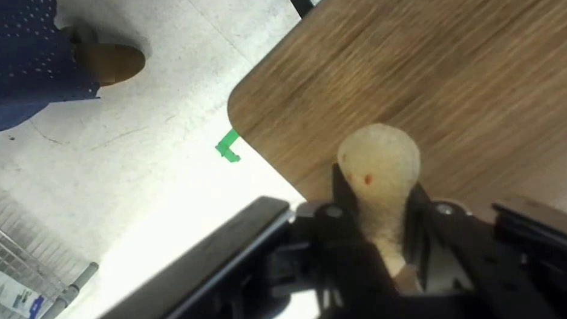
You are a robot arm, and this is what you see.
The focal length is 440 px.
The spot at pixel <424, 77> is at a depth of 19 centimetres.
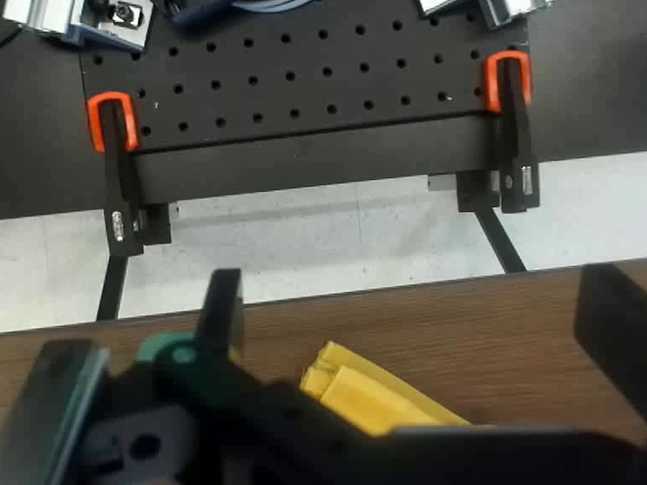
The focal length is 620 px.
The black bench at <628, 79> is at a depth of 52 centimetres.
